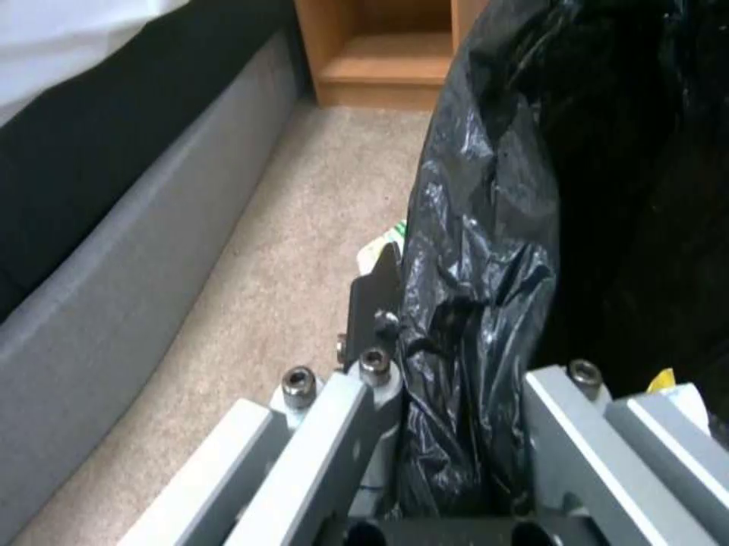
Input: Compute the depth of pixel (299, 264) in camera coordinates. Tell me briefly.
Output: Looks like 25.5 inches.
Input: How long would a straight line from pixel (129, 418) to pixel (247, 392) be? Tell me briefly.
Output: Best guess: 7.8 inches.
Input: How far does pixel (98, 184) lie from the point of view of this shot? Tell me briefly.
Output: 20.5 inches from the camera.
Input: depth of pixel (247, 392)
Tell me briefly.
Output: Depth: 20.6 inches.
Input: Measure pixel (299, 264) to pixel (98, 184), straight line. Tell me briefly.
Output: Estimated: 12.1 inches.
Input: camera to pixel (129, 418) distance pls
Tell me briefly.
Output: Approximately 22.0 inches.
